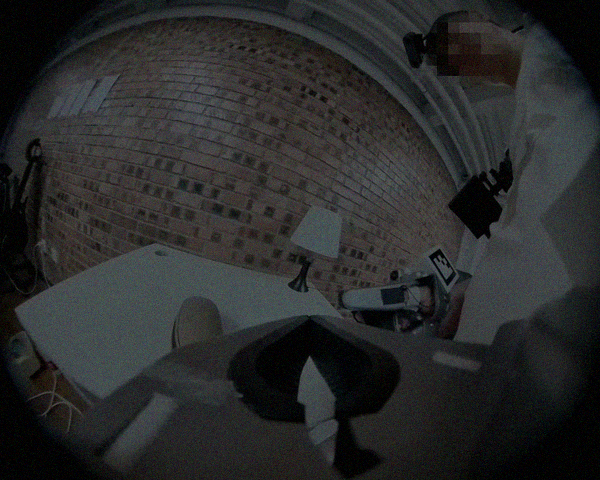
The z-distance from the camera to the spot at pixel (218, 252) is 0.580 m.
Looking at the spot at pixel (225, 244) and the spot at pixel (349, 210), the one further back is the spot at pixel (349, 210).
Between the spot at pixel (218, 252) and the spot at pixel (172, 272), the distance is 0.233 m.
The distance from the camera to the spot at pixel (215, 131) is 0.475 m.
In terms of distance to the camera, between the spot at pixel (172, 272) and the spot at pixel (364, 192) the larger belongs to the spot at pixel (364, 192).
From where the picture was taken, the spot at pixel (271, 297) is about 0.481 m away.
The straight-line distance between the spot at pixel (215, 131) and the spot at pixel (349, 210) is 0.764 m.
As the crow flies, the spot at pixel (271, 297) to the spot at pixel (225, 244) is 0.317 m.
